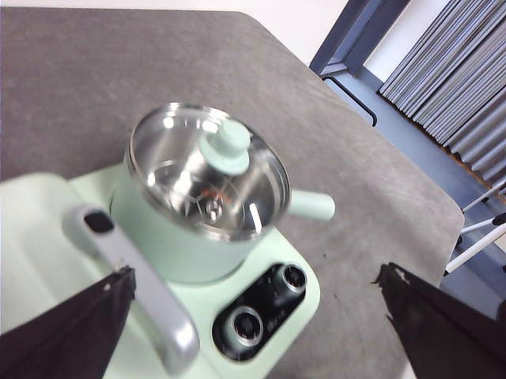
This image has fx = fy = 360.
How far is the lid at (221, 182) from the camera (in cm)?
33.0
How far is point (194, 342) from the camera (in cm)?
24.9
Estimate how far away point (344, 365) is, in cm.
43.6
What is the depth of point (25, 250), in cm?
26.6
